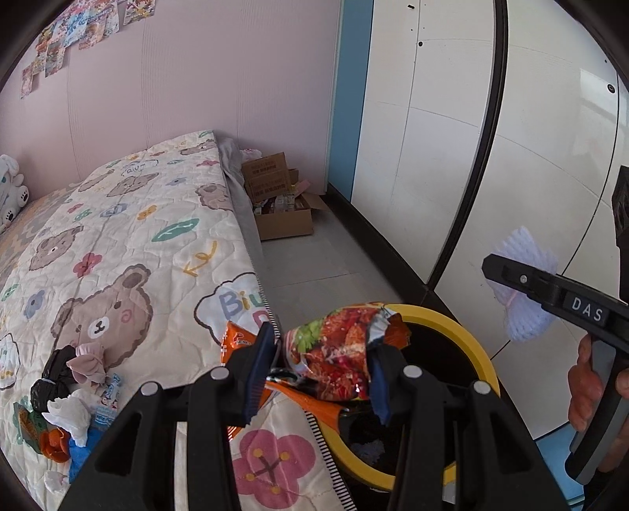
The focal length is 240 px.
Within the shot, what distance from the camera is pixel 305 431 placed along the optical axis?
0.194 m

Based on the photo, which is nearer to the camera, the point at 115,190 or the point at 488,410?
the point at 488,410

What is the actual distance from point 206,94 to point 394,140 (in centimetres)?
109.4

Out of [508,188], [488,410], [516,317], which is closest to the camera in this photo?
[488,410]

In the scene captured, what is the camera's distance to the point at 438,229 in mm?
796

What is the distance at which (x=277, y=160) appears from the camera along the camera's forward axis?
125.9cm

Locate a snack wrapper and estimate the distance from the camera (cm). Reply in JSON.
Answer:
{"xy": [337, 353], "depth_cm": 9.4}

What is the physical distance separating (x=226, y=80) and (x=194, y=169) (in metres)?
0.805

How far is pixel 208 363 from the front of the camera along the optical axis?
0.238m

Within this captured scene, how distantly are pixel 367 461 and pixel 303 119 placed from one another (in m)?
1.665

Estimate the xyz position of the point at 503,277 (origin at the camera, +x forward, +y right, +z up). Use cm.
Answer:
(13.1, 13.3, -0.7)

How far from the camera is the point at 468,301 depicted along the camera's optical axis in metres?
0.704

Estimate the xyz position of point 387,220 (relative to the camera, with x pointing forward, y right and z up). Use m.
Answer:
(1.094, 0.347, 0.222)

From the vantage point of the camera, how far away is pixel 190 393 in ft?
0.201

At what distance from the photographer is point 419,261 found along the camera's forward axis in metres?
0.934

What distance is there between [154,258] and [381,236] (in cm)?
102.6

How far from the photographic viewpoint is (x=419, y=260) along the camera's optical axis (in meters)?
0.927

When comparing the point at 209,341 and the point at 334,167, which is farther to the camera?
the point at 334,167
